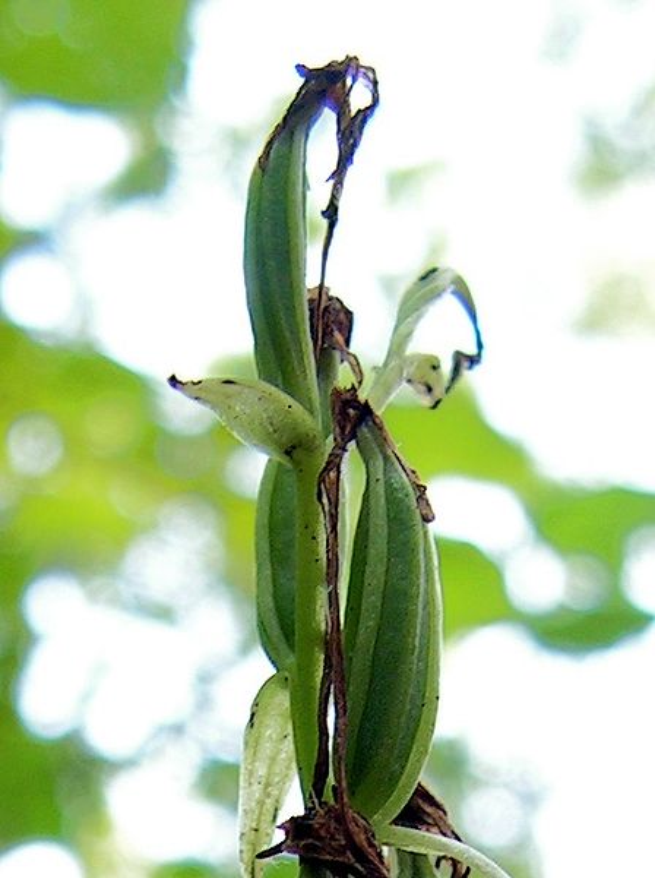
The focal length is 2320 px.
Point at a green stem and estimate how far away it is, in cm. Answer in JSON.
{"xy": [309, 619], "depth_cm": 8.3}
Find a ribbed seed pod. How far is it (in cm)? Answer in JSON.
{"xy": [391, 637], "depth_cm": 8.2}
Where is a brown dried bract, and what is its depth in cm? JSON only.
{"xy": [334, 328], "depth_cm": 9.0}
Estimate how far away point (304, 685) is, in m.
0.083
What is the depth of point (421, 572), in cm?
8.4
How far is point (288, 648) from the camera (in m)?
0.085
